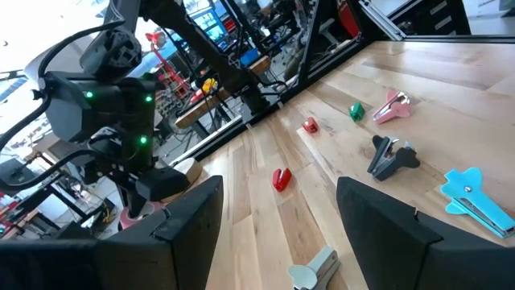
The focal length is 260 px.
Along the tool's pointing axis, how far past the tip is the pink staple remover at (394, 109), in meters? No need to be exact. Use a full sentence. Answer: The approach-axis offset between the TCP and the pink staple remover at (394, 109) is 0.28 m.
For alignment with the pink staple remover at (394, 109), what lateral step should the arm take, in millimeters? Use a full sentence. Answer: The lateral offset of the pink staple remover at (394, 109) from the gripper fingertips is 187 mm right.
